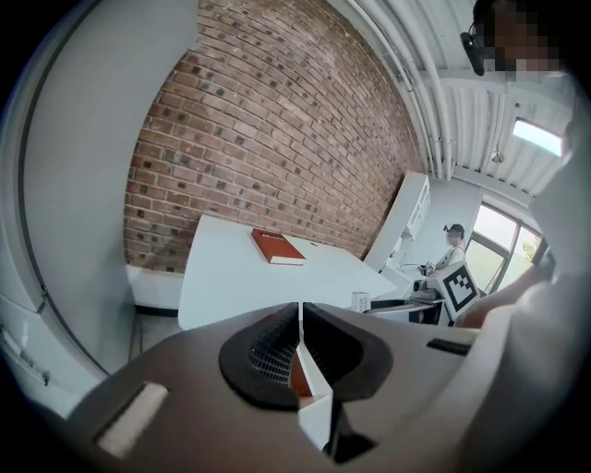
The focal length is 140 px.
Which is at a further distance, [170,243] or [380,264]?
[380,264]

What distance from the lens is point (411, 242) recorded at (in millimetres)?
2143

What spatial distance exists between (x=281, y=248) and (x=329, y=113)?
2.987 feet

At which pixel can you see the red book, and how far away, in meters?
(278, 247), 0.593 meters

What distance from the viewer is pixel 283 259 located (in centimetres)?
52.0

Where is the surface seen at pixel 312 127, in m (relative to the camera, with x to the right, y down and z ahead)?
(0.088, -0.660, 0.737)

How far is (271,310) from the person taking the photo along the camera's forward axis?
0.09m

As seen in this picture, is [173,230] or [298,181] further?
[298,181]

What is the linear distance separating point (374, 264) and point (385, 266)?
135mm

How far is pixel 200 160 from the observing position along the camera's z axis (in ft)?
1.76

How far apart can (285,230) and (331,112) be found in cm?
87.0

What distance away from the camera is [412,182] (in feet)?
4.56

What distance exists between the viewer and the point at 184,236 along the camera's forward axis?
0.63 m

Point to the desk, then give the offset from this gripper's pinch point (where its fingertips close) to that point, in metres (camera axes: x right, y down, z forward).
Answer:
[231,276], offset (-0.188, 0.061, 0.239)

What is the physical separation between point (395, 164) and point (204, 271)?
1.96 m

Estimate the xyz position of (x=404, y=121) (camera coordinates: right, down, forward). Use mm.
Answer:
(1284, -1363, 1163)

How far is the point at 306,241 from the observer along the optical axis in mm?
1042

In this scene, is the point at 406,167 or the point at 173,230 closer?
the point at 173,230

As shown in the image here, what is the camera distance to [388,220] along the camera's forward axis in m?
1.55
